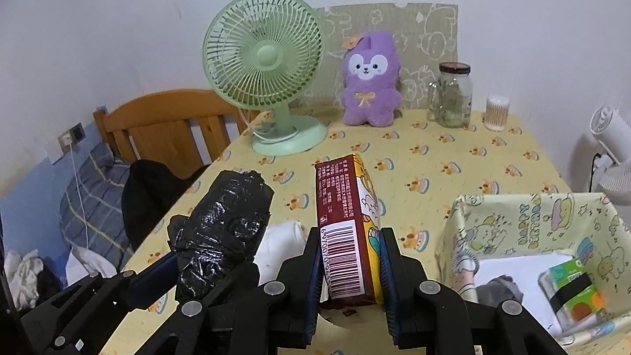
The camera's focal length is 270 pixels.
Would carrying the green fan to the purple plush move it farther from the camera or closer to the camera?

Farther.

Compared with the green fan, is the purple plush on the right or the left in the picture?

Right.

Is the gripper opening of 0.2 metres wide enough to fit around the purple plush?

Yep.

